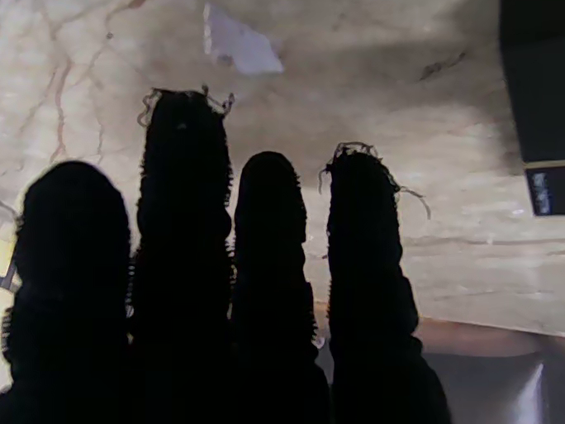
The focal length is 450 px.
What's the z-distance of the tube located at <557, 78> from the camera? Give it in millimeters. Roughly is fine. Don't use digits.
One hundred one millimetres.
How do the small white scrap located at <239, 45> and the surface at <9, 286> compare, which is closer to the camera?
The small white scrap located at <239, 45>.
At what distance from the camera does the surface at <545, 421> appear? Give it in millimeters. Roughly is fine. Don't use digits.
Four hundred fourteen millimetres.
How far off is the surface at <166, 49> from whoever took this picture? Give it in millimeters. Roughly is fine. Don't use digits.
One hundred thirty-two millimetres.
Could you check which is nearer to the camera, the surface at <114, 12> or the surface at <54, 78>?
The surface at <114, 12>.
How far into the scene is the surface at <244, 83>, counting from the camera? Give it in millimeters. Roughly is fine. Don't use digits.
One hundred forty-two millimetres.
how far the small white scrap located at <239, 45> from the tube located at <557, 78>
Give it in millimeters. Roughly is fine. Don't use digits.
Seventy-seven millimetres.
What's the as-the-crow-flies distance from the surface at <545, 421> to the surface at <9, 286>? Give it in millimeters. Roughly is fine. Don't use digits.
Six hundred thirty-four millimetres.
